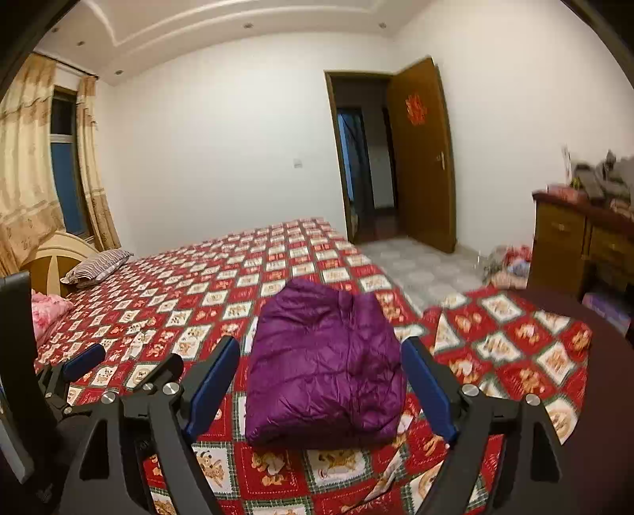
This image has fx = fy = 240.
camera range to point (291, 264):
87cm
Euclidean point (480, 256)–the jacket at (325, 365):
202cm
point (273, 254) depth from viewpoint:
101cm
